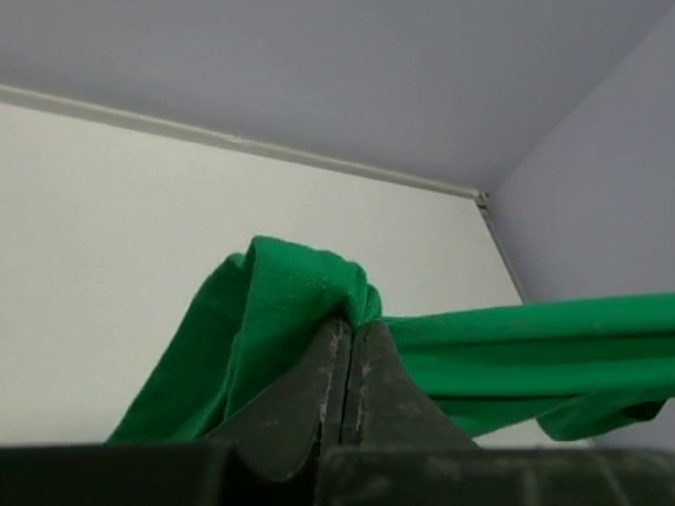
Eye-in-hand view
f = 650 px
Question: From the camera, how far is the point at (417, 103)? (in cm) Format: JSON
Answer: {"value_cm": 105.2}

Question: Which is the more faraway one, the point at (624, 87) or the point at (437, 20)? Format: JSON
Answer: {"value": "point at (624, 87)"}

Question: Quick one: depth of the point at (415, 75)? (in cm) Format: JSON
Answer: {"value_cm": 99.9}

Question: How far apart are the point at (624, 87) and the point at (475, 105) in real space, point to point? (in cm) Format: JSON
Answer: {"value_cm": 25.7}

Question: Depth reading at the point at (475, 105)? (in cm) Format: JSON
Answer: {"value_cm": 108.6}

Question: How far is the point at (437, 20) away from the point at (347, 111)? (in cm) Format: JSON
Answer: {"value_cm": 20.0}

